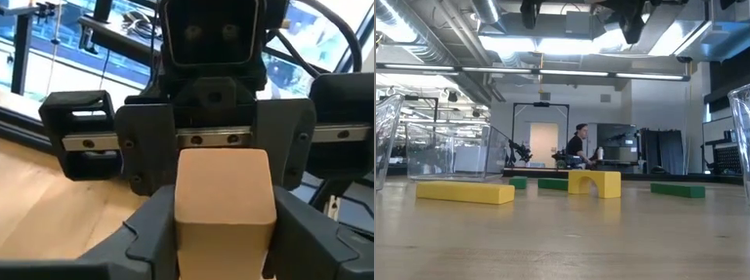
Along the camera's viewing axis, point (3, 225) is 42.4 centimeters out.
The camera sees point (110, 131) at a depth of 18.8 centimeters.
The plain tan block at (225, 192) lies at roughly 9.3 centimeters from the camera.
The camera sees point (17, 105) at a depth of 66.8 centimeters.
